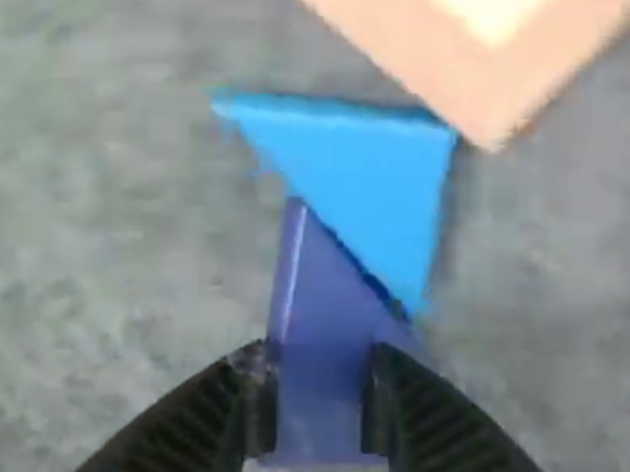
Guess how far the surface at (255, 384) is from the lens. Give it in centimetres. Just the number.
Answer: 11.2
I'd like the distance from the camera to the light blue triangle at (363, 178). Give it in centimetres. Just the number.
Answer: 11.1
How far does the camera sit from the surface at (472, 128)? Give it in centimetres. Just the number.
Answer: 10.4
camera to the surface at (50, 118) distance pls
Give it in centimetres. Just the number.
Answer: 11.6
What distance separates the light blue triangle at (363, 178) from the surface at (176, 313)? Give it in centimetres. Just the number.
Answer: 4.4
Tell me the distance from the viewpoint to the surface at (585, 284). Give it in centimetres. Just the number.
Answer: 12.6
